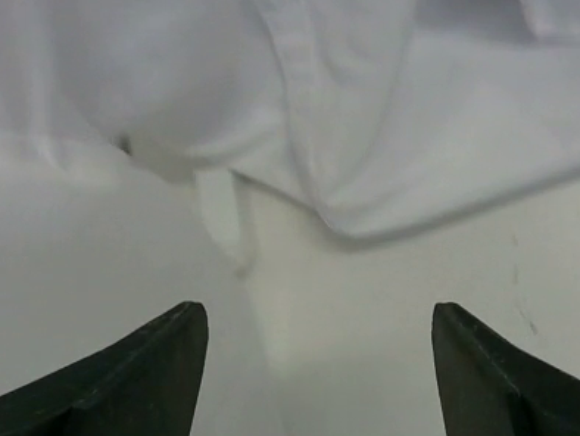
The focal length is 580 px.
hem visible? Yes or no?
yes
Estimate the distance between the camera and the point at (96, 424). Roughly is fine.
87 mm
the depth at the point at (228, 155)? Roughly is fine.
425 mm
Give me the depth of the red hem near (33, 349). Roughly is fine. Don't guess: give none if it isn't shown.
none
